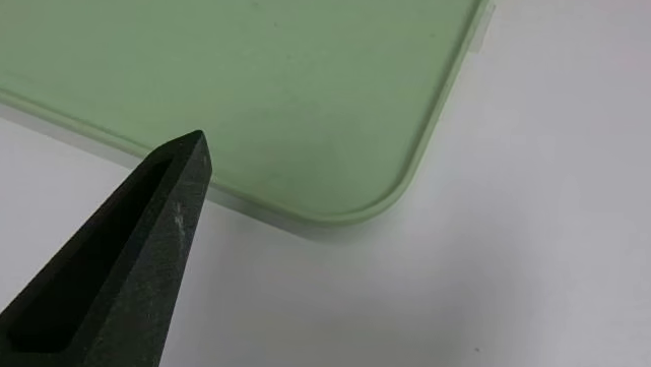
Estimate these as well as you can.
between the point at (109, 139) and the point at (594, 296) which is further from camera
The point at (109, 139).

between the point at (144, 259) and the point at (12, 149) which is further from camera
The point at (12, 149).

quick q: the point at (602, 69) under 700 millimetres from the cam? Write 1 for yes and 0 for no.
1

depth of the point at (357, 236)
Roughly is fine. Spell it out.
Two hundred sixty-six millimetres.

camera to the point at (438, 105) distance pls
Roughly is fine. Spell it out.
Two hundred eighty-two millimetres.

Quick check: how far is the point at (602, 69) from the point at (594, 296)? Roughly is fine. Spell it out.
One hundred eight millimetres.

